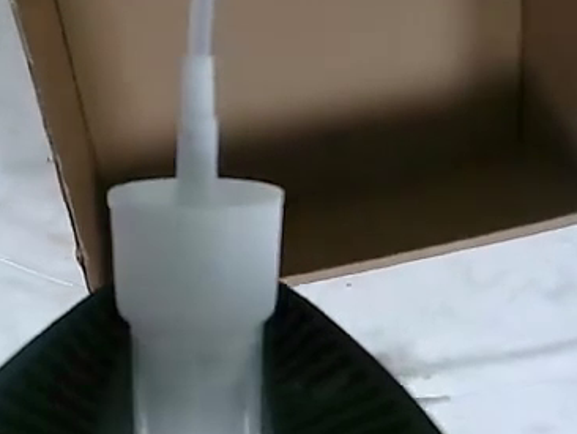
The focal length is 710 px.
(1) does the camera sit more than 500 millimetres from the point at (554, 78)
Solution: no
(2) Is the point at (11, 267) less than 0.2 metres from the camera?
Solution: no
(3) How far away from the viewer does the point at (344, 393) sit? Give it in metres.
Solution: 0.100 metres
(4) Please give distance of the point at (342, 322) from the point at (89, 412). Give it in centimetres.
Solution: 19.0 centimetres
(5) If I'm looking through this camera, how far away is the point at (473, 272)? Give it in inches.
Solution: 11.2 inches
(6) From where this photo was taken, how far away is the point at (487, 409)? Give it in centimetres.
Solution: 31.1 centimetres
